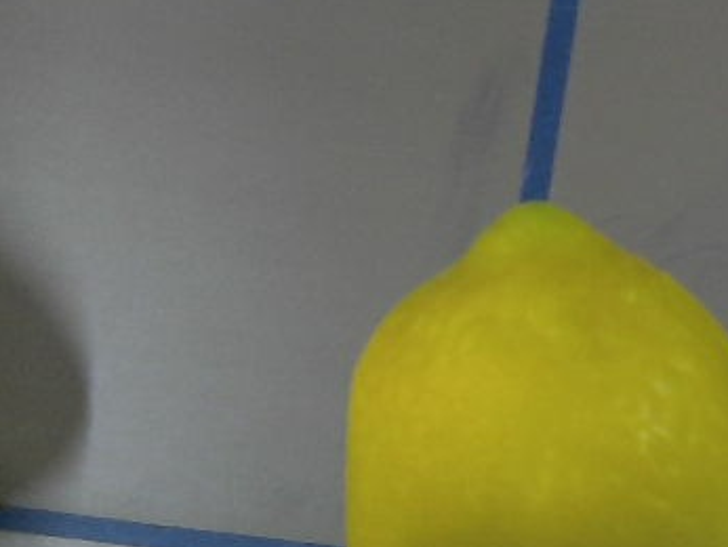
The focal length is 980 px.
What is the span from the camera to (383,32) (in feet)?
1.060

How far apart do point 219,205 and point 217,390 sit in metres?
0.067

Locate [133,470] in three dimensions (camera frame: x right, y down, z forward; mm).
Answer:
(-82, 71, 366)

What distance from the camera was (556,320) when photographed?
0.128 metres

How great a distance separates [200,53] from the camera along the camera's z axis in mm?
331

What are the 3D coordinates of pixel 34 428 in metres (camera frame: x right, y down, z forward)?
(-0.117, 0.055, 0.366)

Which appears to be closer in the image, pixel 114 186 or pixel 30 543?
pixel 114 186

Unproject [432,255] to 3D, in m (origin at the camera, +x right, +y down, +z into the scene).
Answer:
(0.024, -0.006, 0.338)

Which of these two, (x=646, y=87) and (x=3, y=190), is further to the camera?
(x=3, y=190)

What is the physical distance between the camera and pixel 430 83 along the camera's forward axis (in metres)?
0.325

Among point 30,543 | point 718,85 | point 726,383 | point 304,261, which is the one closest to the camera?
point 726,383

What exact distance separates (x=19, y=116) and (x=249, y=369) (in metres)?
0.115

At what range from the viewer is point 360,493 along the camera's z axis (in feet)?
0.468

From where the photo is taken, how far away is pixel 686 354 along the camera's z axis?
0.128 metres

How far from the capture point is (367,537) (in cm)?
14.0

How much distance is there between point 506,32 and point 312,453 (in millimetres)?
163

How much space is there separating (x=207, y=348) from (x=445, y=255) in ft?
0.296

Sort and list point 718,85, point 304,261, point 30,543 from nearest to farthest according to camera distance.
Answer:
point 718,85
point 304,261
point 30,543

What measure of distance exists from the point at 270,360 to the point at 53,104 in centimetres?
11.3

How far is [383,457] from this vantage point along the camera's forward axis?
138mm

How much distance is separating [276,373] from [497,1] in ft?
0.490

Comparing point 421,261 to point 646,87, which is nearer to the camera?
point 646,87

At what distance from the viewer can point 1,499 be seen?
37.4 cm
